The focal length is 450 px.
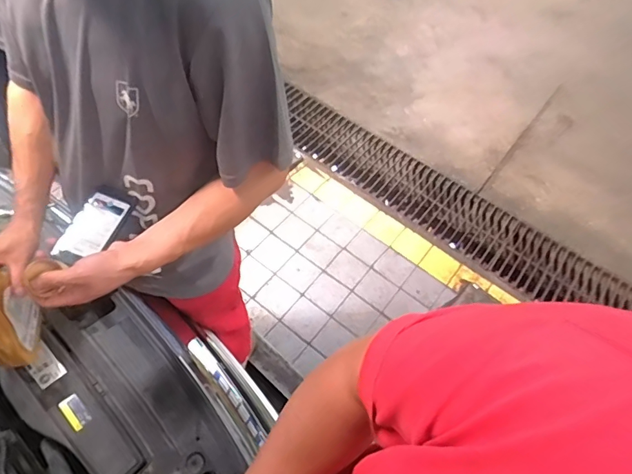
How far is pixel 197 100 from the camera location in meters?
0.563

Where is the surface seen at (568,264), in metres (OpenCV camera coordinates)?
(1.213, 0.131, 2.273)

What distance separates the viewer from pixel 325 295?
6.357 feet

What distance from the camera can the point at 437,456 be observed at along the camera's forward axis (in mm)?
266

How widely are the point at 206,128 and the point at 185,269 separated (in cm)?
29.7

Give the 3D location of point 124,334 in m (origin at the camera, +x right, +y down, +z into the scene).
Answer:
(-0.378, 0.191, 0.868)

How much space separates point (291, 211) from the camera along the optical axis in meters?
2.179

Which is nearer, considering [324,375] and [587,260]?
[324,375]

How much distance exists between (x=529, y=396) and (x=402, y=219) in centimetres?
202.9

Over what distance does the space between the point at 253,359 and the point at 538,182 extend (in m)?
1.810

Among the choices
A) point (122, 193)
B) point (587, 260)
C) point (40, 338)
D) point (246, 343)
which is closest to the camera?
point (122, 193)

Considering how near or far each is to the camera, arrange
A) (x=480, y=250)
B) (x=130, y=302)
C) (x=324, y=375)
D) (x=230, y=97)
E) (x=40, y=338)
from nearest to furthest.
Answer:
(x=324, y=375)
(x=230, y=97)
(x=40, y=338)
(x=130, y=302)
(x=480, y=250)

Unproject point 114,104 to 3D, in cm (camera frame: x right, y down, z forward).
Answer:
(-25.9, -17.0, 56.6)

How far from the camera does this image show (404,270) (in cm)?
205.2

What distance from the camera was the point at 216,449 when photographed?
2.557ft

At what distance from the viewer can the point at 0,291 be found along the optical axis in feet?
2.257

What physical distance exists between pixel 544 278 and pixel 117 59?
2276 millimetres

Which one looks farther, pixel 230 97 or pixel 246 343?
pixel 246 343

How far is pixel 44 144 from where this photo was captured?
0.762 meters

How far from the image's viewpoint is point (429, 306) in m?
1.975

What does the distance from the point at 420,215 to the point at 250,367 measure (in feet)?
4.860

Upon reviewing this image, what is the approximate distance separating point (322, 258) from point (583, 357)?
1.821 meters

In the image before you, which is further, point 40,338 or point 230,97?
point 40,338
